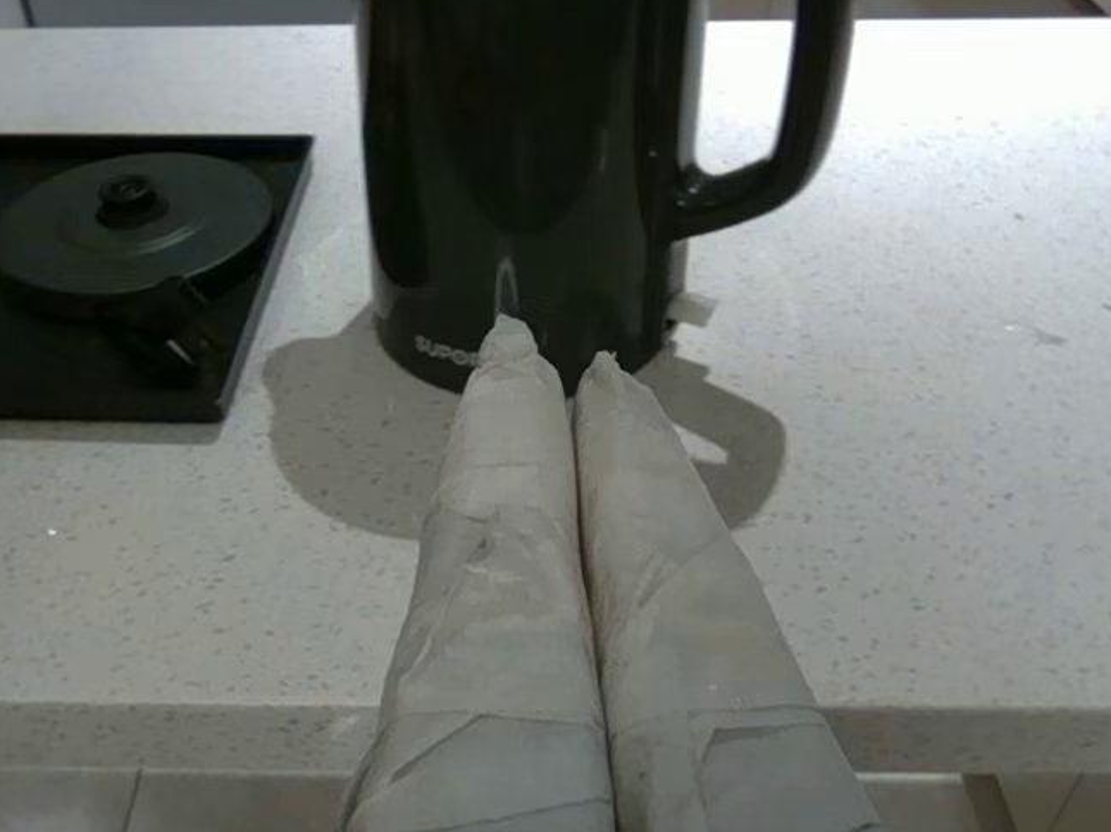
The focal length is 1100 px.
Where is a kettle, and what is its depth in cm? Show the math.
Pixel: (536, 97)
Endpoints: (360, 121), (836, 121)
Size in the image = 836 - 360 = 476 px
Real size ≈ 17.4 cm
Depth = focal length × real size / size in the image = 1100 × 17.4 / 476 = 40.2 cm
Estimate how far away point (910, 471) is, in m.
0.430
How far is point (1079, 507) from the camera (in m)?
0.415
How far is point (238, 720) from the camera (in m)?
0.358
